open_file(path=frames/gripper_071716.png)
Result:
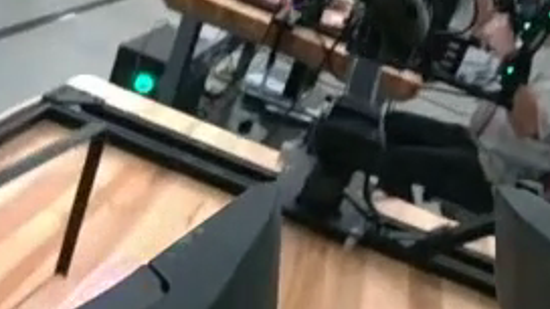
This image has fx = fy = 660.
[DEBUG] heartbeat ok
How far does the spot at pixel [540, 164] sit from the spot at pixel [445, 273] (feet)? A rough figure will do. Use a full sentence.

The spot at pixel [540, 164] lies at a distance from the spot at pixel [445, 273] of about 5ft.

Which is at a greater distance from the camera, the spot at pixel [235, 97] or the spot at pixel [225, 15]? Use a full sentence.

Of the spot at pixel [235, 97] and the spot at pixel [225, 15], the camera is farther from the spot at pixel [235, 97].

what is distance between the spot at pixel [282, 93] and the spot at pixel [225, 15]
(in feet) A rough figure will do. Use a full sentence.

The 3D distance between the spot at pixel [282, 93] and the spot at pixel [225, 15] comes to 4ft.

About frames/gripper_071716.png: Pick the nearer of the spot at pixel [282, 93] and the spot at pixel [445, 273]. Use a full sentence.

Comparing the spot at pixel [282, 93] and the spot at pixel [445, 273], the smaller distance from the camera belongs to the spot at pixel [445, 273].

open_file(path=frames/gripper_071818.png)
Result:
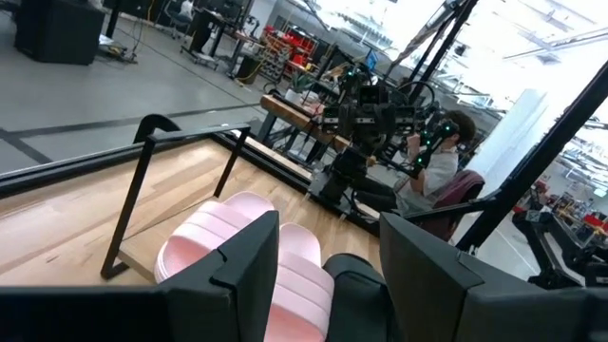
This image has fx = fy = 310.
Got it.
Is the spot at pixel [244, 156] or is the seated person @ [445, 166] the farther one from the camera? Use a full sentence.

Comparing the seated person @ [445, 166] and the spot at pixel [244, 156], the more distant object is the seated person @ [445, 166].

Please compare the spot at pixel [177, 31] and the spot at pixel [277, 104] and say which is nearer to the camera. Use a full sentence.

The spot at pixel [177, 31] and the spot at pixel [277, 104] differ in depth, and the closer of them is the spot at pixel [277, 104].

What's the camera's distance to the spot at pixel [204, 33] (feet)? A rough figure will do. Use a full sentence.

The spot at pixel [204, 33] lies at roughly 18ft from the camera.

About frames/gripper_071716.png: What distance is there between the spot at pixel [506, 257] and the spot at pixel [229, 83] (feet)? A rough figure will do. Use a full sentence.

The vector from the spot at pixel [506, 257] to the spot at pixel [229, 83] has a length of 9ft.

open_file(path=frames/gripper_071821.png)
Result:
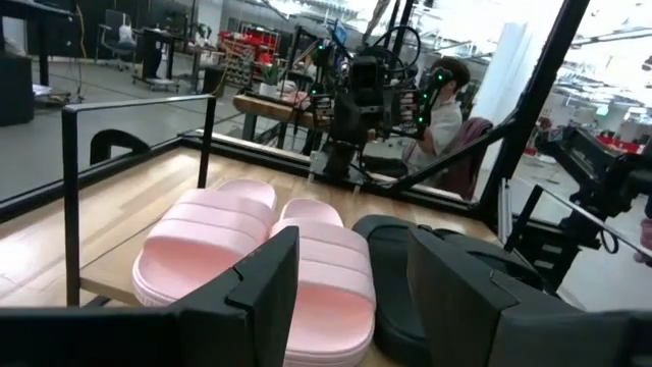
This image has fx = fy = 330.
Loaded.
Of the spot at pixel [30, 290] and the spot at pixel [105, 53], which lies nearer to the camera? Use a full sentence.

Of the spot at pixel [30, 290] and the spot at pixel [105, 53], the shallower in depth is the spot at pixel [30, 290].

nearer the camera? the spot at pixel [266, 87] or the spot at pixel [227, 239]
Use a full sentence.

Checking the spot at pixel [266, 87] against the spot at pixel [227, 239], the one with less depth is the spot at pixel [227, 239].

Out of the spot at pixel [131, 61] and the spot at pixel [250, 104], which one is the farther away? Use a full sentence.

Of the spot at pixel [131, 61] and the spot at pixel [250, 104], the one with the larger depth is the spot at pixel [131, 61].

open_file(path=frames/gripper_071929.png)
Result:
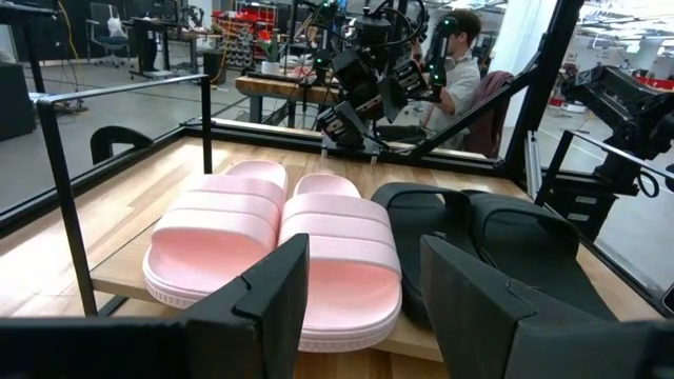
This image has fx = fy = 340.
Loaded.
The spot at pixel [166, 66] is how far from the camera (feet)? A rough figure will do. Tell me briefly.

The depth of the spot at pixel [166, 66] is 17ft.

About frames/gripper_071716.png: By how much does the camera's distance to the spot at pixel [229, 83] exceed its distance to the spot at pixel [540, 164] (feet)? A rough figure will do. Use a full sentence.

Depth-wise, the spot at pixel [229, 83] exceeds the spot at pixel [540, 164] by 2ft.

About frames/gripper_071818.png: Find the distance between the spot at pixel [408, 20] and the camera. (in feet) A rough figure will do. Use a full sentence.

The distance between the lens and the spot at pixel [408, 20] is 15ft.

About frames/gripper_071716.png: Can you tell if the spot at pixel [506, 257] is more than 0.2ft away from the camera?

yep

